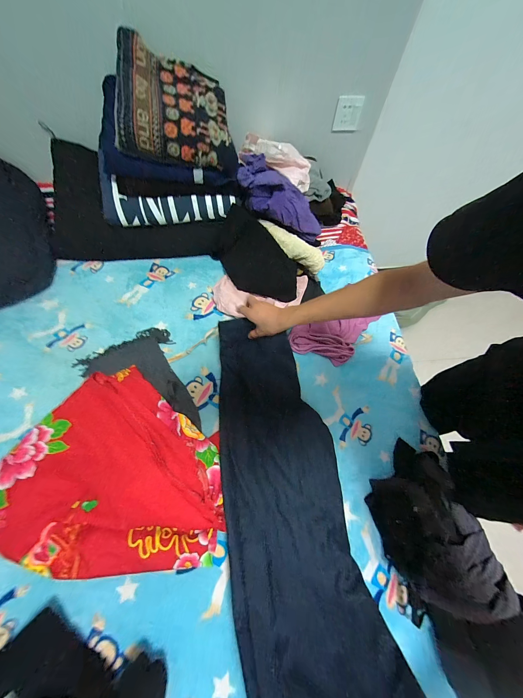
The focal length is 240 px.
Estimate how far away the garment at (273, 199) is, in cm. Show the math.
Endpoints: (239, 165), (316, 241)
Physical size ~ 33.4 cm
Size in the image = sqrt((316 - 239)**2 + (241 - 165)**2) = 108 px
Distance = focal length * physical size / size in the image = 240 * 33.4 / 108 = 74.2 cm
